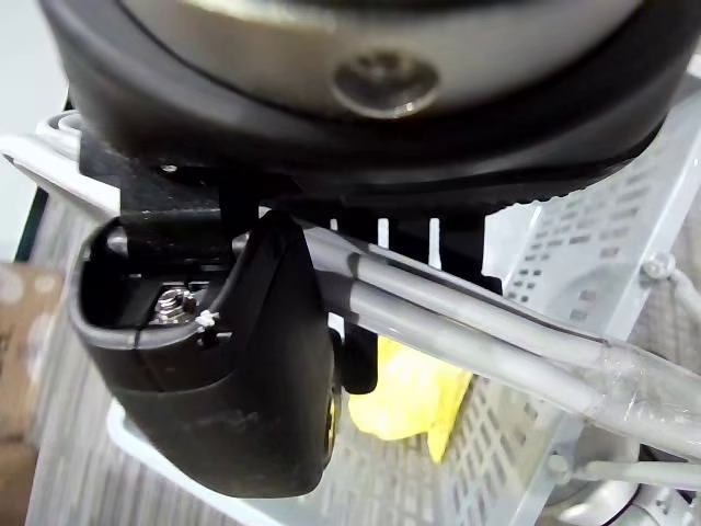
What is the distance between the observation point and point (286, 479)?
2.94 inches

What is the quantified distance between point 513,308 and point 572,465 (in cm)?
13.8

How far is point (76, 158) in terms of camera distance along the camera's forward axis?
0.103 meters

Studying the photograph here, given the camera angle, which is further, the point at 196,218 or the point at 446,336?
the point at 446,336

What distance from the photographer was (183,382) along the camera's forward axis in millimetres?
49

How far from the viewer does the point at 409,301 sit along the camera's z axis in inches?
3.23

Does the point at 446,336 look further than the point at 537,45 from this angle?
Yes

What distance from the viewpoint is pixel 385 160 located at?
0.173ft

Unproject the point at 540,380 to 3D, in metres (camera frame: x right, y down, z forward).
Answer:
(0.043, 0.027, 0.078)

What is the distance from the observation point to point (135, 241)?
0.056 m

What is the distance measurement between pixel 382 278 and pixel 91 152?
0.064m

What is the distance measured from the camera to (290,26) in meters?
0.039

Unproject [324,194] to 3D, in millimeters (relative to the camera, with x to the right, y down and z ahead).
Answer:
(-6, -14, 63)

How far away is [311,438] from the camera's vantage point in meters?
0.075

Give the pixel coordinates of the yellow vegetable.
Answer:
(405, 400)

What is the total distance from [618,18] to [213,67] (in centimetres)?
5.3

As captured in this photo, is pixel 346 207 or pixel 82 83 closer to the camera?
pixel 82 83

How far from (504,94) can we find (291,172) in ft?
0.112
